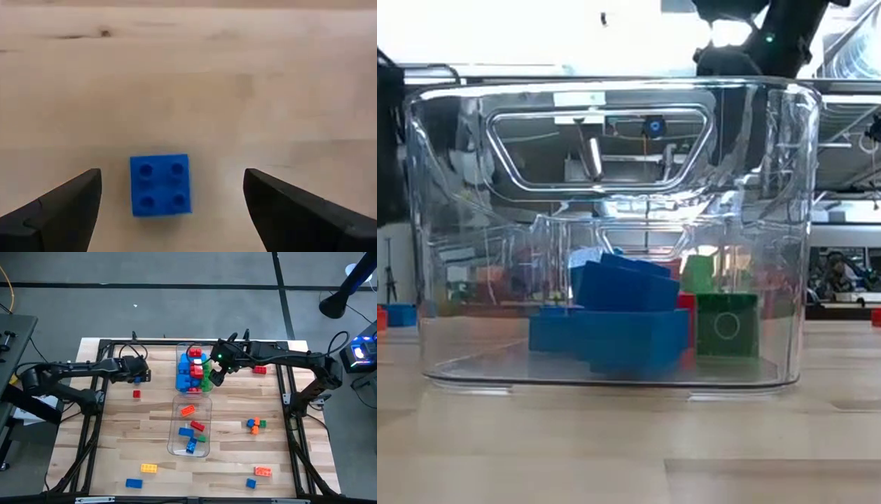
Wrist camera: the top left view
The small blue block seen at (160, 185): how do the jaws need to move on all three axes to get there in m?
0.006 m left; 0.010 m down; 0.014 m forward
